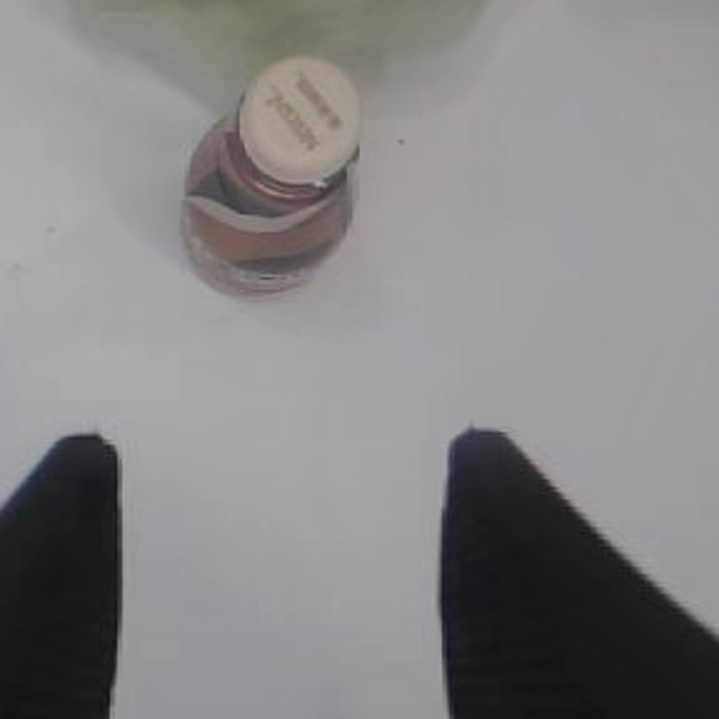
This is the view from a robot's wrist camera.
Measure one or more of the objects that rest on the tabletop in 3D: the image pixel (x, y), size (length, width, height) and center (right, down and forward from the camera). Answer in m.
- clear bottle: [270, 188]; [0.045, 0.045, 0.166]; [-0.032, -0.046, 0.389] m

